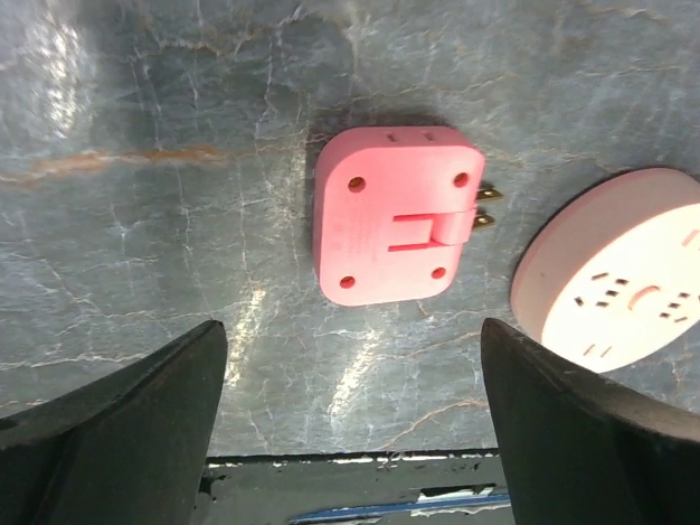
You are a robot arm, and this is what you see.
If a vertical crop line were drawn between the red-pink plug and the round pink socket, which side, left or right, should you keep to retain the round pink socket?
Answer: right
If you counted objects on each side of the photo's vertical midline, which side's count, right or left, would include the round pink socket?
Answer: right
